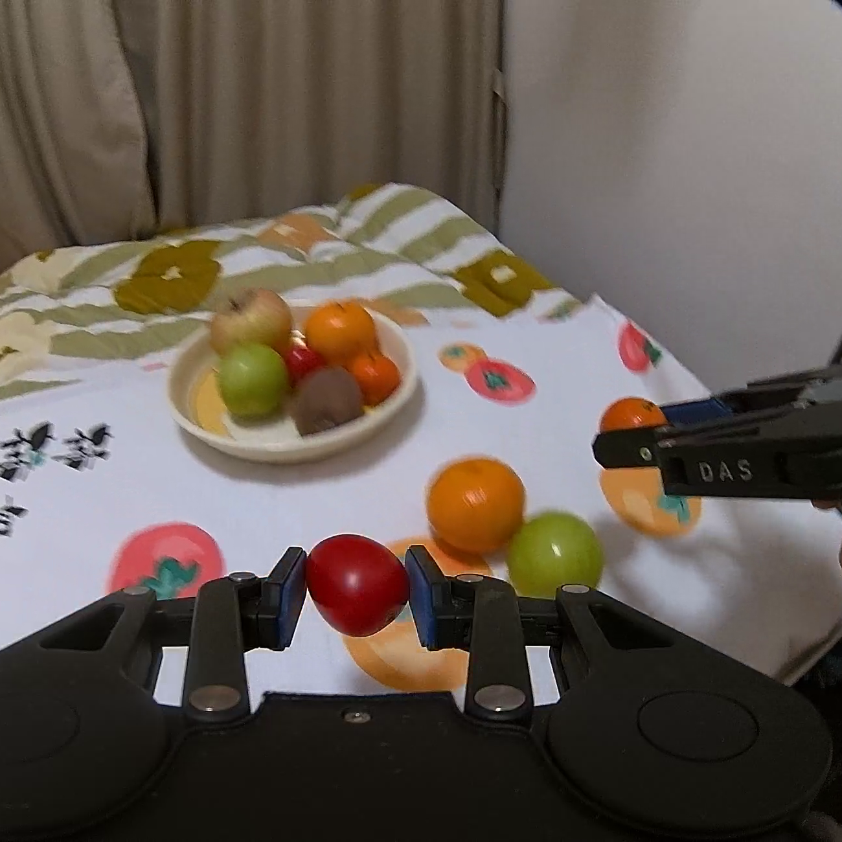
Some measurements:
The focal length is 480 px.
> How far back from the lens is the tomato at pixel (357,593)? Reply in plain English.
The camera is 0.131 metres from the tomato at pixel (357,593).
> Can you estimate how wide the tomato at pixel (357,593) actually is? Reply in plain English.
Close to 0.028 metres.
